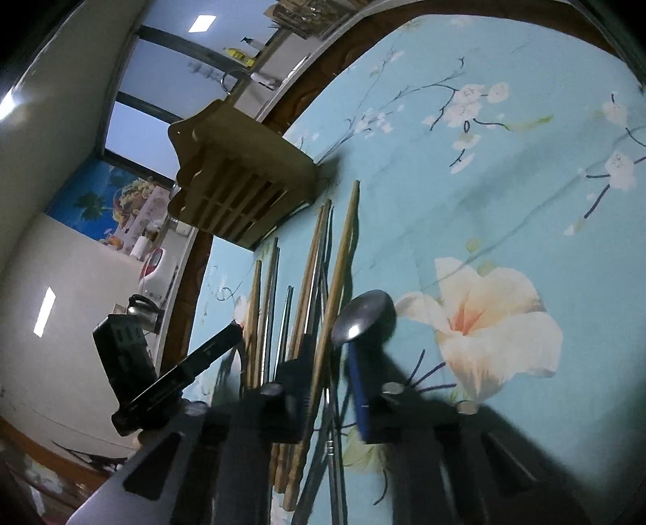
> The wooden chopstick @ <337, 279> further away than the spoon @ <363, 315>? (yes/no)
Yes
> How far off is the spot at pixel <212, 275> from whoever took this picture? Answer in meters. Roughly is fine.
0.52 meters
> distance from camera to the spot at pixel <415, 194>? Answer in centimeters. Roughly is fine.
13 centimeters
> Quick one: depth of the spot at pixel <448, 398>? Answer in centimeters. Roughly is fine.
8 centimeters
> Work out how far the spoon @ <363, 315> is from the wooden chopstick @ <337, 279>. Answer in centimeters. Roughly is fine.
4 centimeters
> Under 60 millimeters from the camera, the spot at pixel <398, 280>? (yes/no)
No
